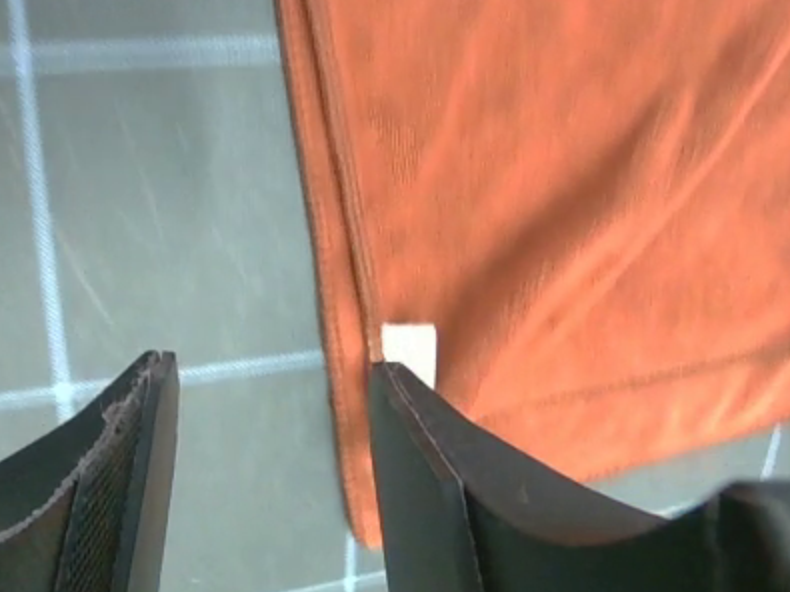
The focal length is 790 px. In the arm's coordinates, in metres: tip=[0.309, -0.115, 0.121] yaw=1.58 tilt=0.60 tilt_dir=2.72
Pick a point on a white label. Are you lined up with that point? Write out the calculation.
White label: pixel (411, 345)
Where the gripper would land, going straight down: (178, 222)
Gap right in the picture ≈ 0.078 m
Gap up in the picture ≈ -0.046 m
Picture right, in the arm's axes = (cos(yaw), sin(yaw)) = (cos(1.58), sin(1.58)) = (-0.009, 1.000)
Picture up, in the arm's axes = (-sin(yaw), cos(yaw)) = (-1.000, -0.009)
Move = gap right · picture right + gap up · picture up = 0.078 · (-0.009, 1.000) + (-0.046) · (-1.000, -0.009) = (0.045, 0.078) m
New position = tip + move = (0.309, -0.115) + (0.045, 0.078) = (0.354, -0.037) m
Distance to move = √(0.045² + 0.078²) = 0.090 m
Lined up (within 0.02 m)? 0.090 ≥ 0.02, so no
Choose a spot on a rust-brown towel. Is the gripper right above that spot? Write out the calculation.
Rust-brown towel: pixel (605, 39)
Where the gripper would land, going straight down: (178, 222)
Gap right in the picture ≈ 0.149 m
Gap up in the picture ≈ 0.057 m
Picture right, in the arm's axes = (cos(yaw), sin(yaw)) = (cos(1.58), sin(1.58)) = (-0.009, 1.000)
Picture up, in the arm's axes = (-sin(yaw), cos(yaw)) = (-1.000, -0.009)
Move = gap right · picture right + gap up · picture up = 0.149 · (-0.009, 1.000) + 0.057 · (-1.000, -0.009) = (-0.058, 0.148) m
New position = tip + move = (0.309, -0.115) + (-0.058, 0.148) = (0.251, 0.033) m
Distance to move = √((-0.058)² + 0.148²) = 0.159 m
Lined up (within 0.02 m)? 0.159 ≥ 0.02, so no
